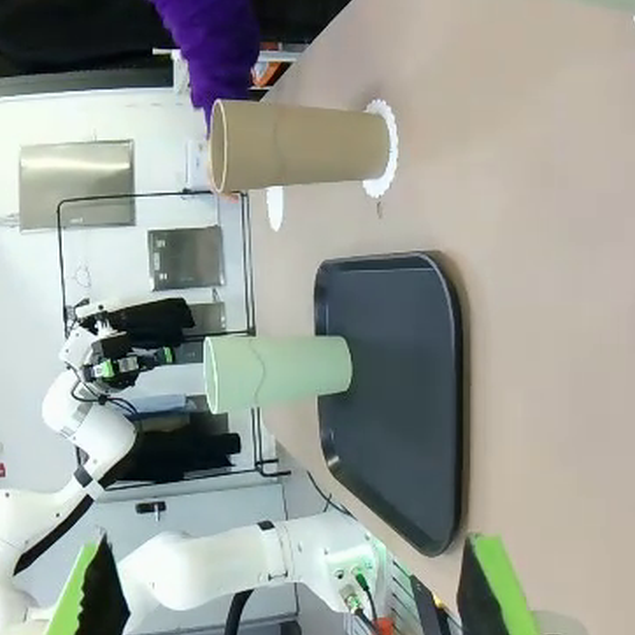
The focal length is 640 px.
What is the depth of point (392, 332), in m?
0.600
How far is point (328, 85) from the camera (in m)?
0.694
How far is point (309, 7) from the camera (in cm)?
217.5
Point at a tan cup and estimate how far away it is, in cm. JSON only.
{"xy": [267, 146], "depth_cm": 53.3}
